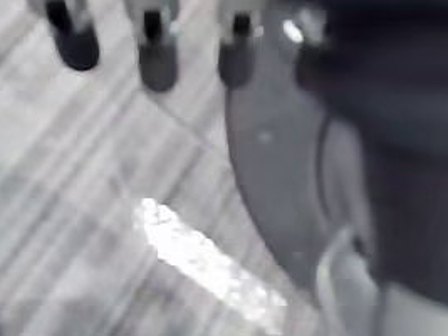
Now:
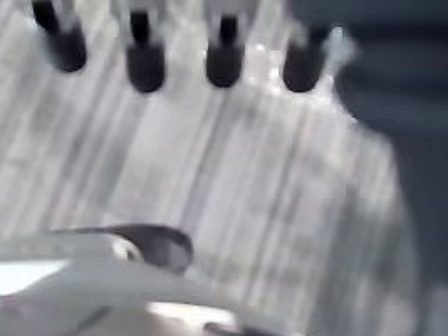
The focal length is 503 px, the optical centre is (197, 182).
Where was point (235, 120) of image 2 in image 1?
[150, 297]
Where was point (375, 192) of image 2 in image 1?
out of view
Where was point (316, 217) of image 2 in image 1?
out of view
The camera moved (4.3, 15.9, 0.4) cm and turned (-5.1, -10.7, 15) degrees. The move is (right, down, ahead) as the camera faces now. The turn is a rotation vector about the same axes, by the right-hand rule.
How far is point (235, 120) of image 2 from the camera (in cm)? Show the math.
Match in image 1: (150, 297)
Lens distortion: small
Corrected for the turn = (150, 297) rotated by (5.1, 10.7, -15) degrees = (268, 247)
Parallax in y = 247 − 120 = 127 px
Pixels from centre = 247 − 182 = 65 px
Depth = (focal length × move down − pixels from centre × move ahead) / parallax = (503 × 15.9 − 65 × 0.4) / 127 = (7997.7 − 26) / 127 = 7971.7 / 127 = 62.8 cm
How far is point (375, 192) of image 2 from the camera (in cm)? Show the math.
Match in image 1: out of view, so can't triangulate
Estimated depth ≈ 63.9 cm
